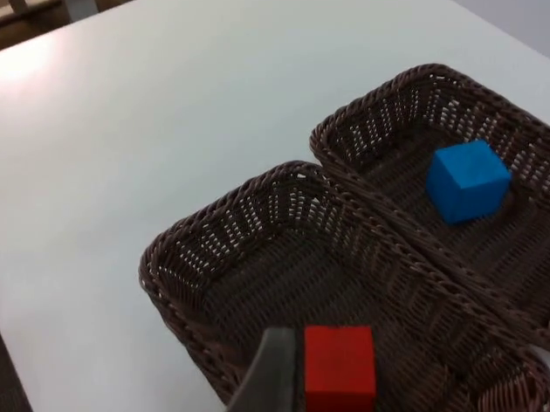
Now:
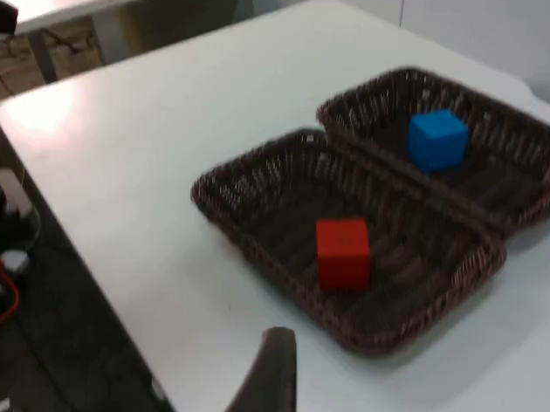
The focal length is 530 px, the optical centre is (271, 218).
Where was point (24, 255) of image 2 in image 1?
out of view
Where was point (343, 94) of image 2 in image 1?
[347, 108]
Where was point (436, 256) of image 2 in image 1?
[459, 365]
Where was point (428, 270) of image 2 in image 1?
[448, 383]
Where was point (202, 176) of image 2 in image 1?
[157, 239]
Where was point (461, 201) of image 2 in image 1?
[500, 302]
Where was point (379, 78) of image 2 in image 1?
[395, 82]
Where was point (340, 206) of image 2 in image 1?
[337, 271]
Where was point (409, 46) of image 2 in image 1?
[431, 11]
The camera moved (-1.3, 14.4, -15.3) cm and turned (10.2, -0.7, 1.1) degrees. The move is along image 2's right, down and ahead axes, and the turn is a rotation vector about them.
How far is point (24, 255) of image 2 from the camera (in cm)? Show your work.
Same point in image 1: out of view, so can't triangulate
Depth: about 153.6 cm
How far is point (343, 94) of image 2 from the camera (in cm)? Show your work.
Same point in image 1: (347, 108)
Lens distortion: small
With the camera's turn undone = (347, 108) rotated by (-10.2, 0.7, -1.1) degrees = (351, 202)
Shift in y = 202 - 94 = 108 px
Pixels from centre = 202 - 218 = -16 px
Depth = (focal length * move down - pixels from centre * move ahead) / shift = (530 * 14.4 - (-16) * (-15.3)) / 108 = (7632 - 244.8) / 108 = 7387.2 / 108 = 68.4 cm
